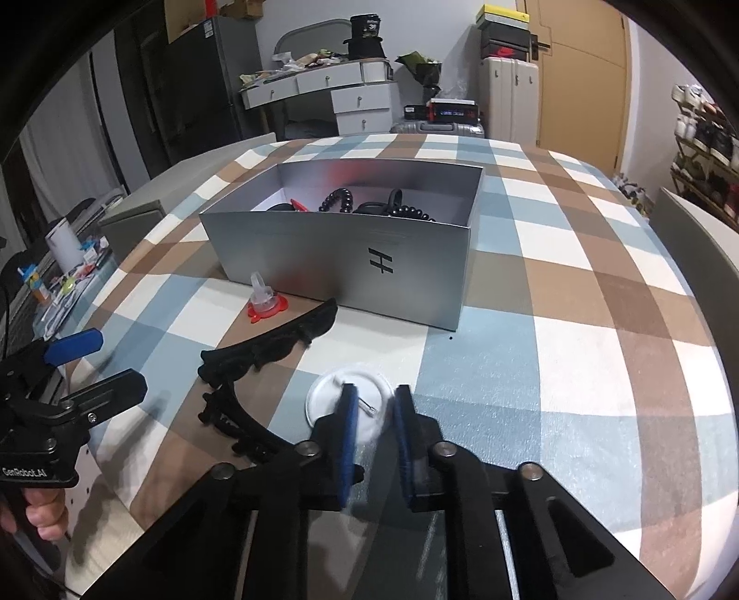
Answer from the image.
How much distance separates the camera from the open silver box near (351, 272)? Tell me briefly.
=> The camera is 15.1 cm from the open silver box near (351, 272).
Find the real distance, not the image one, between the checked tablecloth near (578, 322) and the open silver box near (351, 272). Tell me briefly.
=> That's roughly 14.3 cm.
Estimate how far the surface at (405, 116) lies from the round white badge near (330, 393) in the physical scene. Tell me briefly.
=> About 157.1 cm apart.
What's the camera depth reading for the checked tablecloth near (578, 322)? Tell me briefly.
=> Maybe 14.8 cm.
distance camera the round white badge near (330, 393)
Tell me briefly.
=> Somewhere near 13.3 cm.
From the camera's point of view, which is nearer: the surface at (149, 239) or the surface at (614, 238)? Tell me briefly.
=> That's the surface at (614, 238).
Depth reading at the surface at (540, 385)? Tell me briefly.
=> Roughly 12.5 cm from the viewpoint.
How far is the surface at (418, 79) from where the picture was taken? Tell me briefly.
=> The depth is 130.6 cm.
